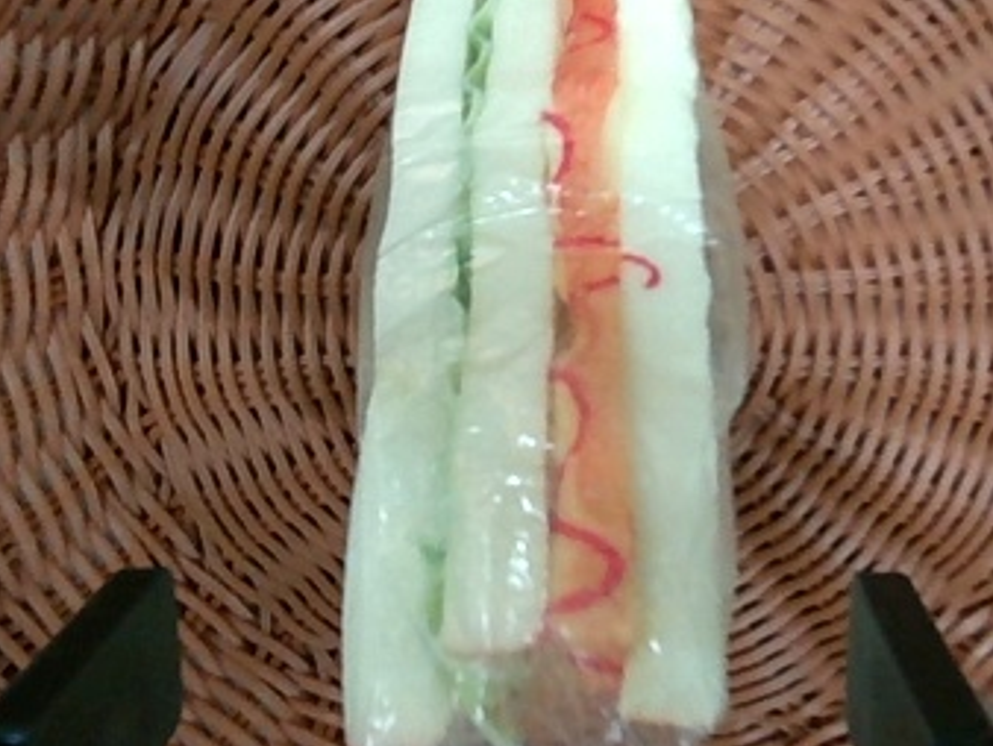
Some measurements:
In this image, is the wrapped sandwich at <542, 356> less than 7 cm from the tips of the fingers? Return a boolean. true
